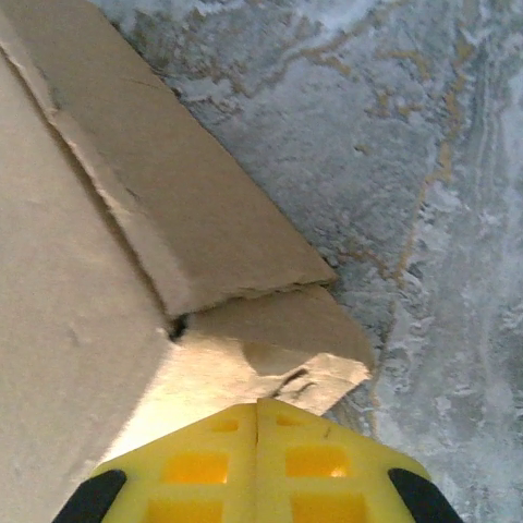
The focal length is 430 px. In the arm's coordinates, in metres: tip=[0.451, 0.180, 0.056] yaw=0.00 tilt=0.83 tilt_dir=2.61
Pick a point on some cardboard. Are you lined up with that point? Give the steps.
Cardboard: at (99, 234)
Spot straight below the gripper: (309, 397)
Offset right in the picture ≈ -0.026 m
Offset up in the picture ≈ 0.041 m
Picture right, in the arm's axes = (cos(yaw), sin(yaw)) = (cos(0.00), sin(0.00)) = (1.000, 0.000)
Picture up, in the arm's axes = (-sin(yaw), cos(yaw)) = (0.000, 1.000)
Move = offset right × picture right + offset up × picture up = -0.026 × (1.000, 0.000) + 0.041 × (0.000, 1.000) = (-0.026, 0.041) m
New position = tip + move = (0.451, 0.180) + (-0.026, 0.041) = (0.425, 0.221) m
Length of the move = √((-0.026)² + 0.041²) = 0.049 m
Lined up (within 0.02 m)? 0.049 ≥ 0.02, so no
